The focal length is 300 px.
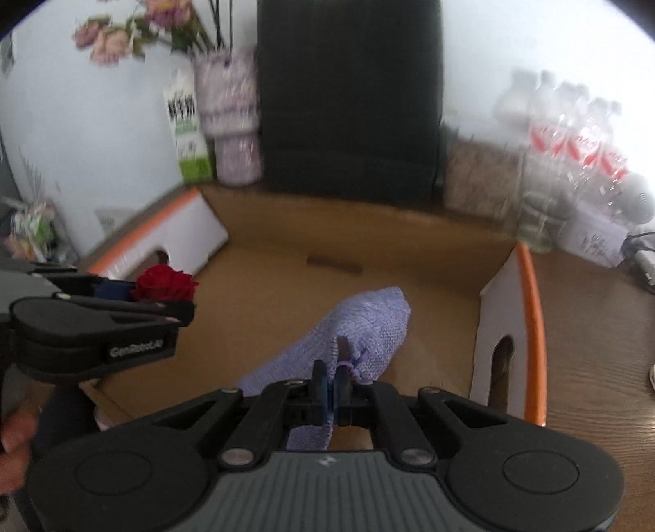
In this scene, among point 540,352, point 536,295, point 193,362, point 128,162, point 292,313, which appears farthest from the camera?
point 128,162

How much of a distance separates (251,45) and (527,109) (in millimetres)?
419

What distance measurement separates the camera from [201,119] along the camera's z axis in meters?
0.415

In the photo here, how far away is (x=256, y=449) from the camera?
0.058 meters

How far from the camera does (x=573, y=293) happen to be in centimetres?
26.0

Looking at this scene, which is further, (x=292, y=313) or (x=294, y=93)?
(x=294, y=93)

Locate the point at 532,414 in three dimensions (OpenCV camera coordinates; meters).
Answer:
(0.096, 0.056, 0.112)

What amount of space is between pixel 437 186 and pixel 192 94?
44.5 cm

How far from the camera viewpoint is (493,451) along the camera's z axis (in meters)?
0.052

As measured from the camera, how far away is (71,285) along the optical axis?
0.147 metres

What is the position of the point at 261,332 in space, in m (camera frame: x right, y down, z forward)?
(-0.056, 0.030, 0.247)

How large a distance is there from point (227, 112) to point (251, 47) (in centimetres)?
11.5

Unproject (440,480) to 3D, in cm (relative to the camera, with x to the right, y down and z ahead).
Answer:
(2.1, 3.5, 4.8)

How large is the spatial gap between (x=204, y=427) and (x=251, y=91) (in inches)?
18.84

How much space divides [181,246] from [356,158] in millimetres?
254

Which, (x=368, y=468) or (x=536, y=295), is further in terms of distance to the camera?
(x=536, y=295)

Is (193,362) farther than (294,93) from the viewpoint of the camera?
No

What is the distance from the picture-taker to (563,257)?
0.307 metres

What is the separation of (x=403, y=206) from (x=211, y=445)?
395mm

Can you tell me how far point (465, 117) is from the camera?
336 millimetres

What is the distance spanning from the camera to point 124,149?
683mm

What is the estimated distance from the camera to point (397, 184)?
1.262 ft

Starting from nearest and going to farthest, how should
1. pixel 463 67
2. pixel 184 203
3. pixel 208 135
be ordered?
1. pixel 184 203
2. pixel 463 67
3. pixel 208 135
